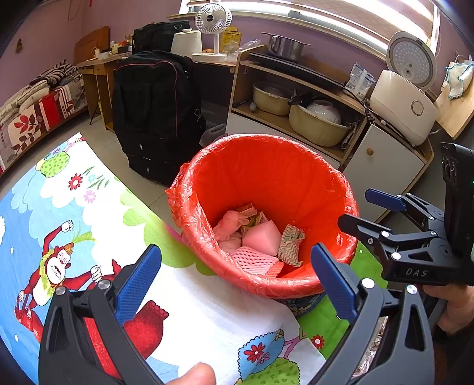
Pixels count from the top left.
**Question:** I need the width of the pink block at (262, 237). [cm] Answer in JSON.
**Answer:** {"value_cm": 7.3}

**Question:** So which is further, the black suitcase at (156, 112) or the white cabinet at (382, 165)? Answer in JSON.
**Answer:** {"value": "black suitcase"}

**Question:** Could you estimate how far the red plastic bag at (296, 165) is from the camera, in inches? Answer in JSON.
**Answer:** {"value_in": 12.9}

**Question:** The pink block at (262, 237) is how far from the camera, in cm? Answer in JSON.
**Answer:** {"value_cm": 36.1}

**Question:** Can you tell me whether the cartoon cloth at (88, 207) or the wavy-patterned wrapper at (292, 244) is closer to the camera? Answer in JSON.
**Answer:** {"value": "cartoon cloth"}

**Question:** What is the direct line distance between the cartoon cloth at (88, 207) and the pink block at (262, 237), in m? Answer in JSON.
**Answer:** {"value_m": 0.323}

